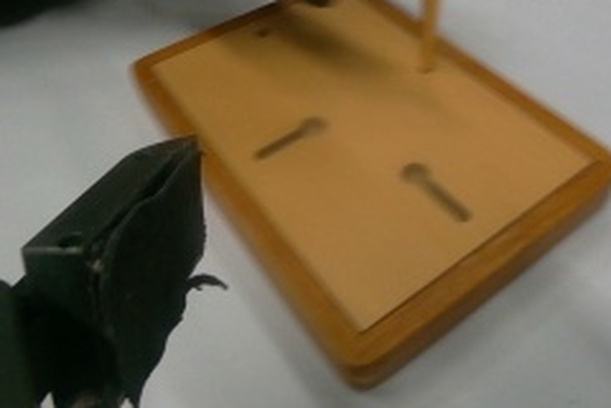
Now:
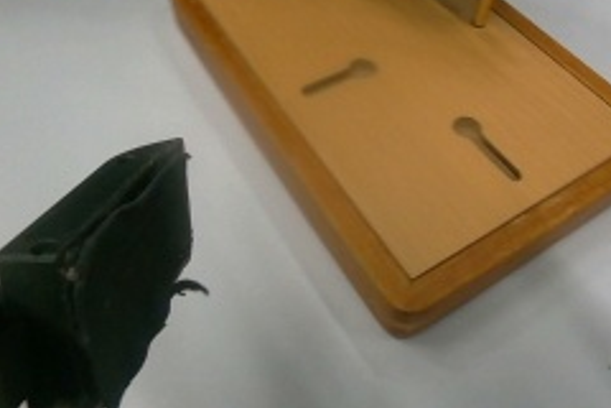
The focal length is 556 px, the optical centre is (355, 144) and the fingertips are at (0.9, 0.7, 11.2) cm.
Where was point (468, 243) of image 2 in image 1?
[416, 290]
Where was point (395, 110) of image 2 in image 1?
[345, 165]
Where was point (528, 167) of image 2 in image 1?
[477, 206]
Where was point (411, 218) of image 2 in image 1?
[360, 270]
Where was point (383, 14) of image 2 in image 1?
[332, 71]
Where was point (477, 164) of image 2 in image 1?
[425, 209]
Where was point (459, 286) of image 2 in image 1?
[409, 335]
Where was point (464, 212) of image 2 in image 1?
[413, 260]
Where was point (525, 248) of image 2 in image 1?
[475, 290]
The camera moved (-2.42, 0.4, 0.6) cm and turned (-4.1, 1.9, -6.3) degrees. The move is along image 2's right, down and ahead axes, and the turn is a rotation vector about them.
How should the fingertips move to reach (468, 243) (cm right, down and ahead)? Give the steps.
Same point in image 1: (416, 290)
Lens distortion: small
With the camera's turn undone = (416, 290) rotated by (4.1, -1.9, 6.3) degrees = (383, 253)
Parallax in x = 383 - 468 = -85 px
Pixels from centre = 383 - 355 = 28 px
Depth = (focal length * move right - pixels from centre * move ahead) / parallax = (556 * (-2.42) - 28 * 0.6) / (-85) = (-1345.52 - 16.8) / (-85) = -1362.32 / (-85) = 16.0 cm
Right of the camera = (x - centre x) * depth / focal length = (468 - 355) * 16.0 / 556 = 3.3 cm
Down from the camera = (y - centre y) * depth / focal length = (243 - 144) * 16.0 / 556 = 2.8 cm
Offset = (right, down, depth) - fingertips = (3.3, 2.8, 16.0) - (0.9, 0.7, 11.2) = (2.4, 2.1, 4.8) cm
Between the fingers? no
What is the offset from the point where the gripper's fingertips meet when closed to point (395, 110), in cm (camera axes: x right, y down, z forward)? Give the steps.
Same point in image 1: (345, 165)
Lens distortion: small
With the camera's turn undone = (345, 165) rotated by (4.1, -1.9, 6.3) degrees = (327, 123)
Parallax in x = 327 - 395 = -68 px
Pixels from centre = 327 - 355 = -28 px
Depth = (focal length * move right - pixels from centre * move ahead) / parallax = (556 * (-2.42) - (-28) * 0.6) / (-68) = (-1345.52 - (-16.8)) / (-68) = -1328.72 / (-68) = 19.5 cm
Right of the camera = (x - centre x) * depth / focal length = (395 - 355) * 19.5 / 556 = 1.4 cm
Down from the camera = (y - centre y) * depth / focal length = (110 - 144) * 19.5 / 556 = -1.2 cm
Offset = (right, down, depth) - fingertips = (1.4, -1.2, 19.5) - (0.9, 0.7, 11.2) = (0.5, -1.9, 8.3) cm
Between the fingers? no
